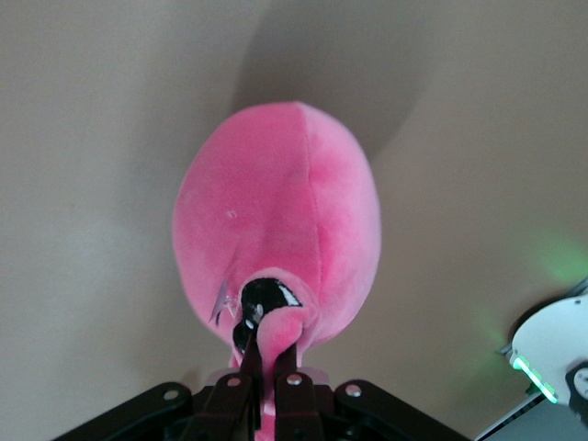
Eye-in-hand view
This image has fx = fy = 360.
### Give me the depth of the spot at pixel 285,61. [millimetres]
310 mm

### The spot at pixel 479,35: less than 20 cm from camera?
no

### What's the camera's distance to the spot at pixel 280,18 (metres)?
0.292 m

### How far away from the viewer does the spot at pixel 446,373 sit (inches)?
24.6 in

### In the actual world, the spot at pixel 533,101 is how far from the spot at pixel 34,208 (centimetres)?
51.7 cm

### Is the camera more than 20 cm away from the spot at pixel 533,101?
yes

